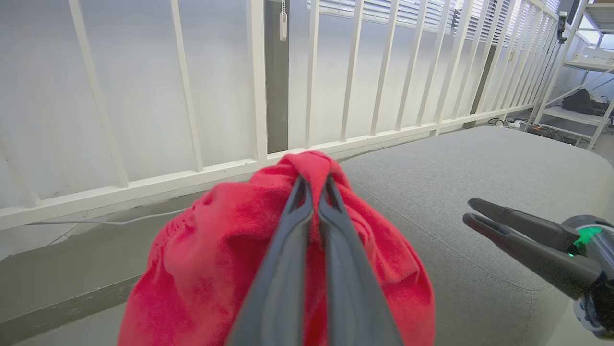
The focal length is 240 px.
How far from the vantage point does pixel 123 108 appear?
28.91 inches

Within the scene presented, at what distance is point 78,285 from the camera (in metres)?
0.540

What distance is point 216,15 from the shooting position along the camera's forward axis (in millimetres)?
778

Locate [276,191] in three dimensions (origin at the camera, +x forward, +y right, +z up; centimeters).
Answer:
(10.0, -1.3, -1.1)

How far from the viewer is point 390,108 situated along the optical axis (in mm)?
1286

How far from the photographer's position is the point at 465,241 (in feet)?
1.321

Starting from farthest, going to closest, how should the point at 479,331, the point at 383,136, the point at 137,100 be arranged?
the point at 383,136 > the point at 137,100 > the point at 479,331

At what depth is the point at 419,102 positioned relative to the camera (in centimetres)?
135.4

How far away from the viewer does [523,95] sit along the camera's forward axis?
225.9cm

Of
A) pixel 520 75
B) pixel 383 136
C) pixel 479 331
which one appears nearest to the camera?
pixel 479 331

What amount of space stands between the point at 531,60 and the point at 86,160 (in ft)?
10.502

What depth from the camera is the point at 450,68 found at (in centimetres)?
131.9

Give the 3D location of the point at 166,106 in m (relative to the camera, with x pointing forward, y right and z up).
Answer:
(0.801, -0.481, 0.203)

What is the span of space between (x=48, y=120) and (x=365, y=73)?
1232mm

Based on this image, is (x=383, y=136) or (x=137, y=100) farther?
(x=383, y=136)

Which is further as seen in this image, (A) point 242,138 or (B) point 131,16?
(A) point 242,138

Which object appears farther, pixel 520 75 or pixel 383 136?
pixel 520 75

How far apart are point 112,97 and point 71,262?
1.592 feet

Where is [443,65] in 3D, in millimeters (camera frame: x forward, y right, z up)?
(1368, 821, 592)

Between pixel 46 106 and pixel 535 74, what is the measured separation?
350.4cm

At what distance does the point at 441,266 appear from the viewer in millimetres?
404

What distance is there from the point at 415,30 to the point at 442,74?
451 mm

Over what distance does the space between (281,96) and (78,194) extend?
28.14 inches
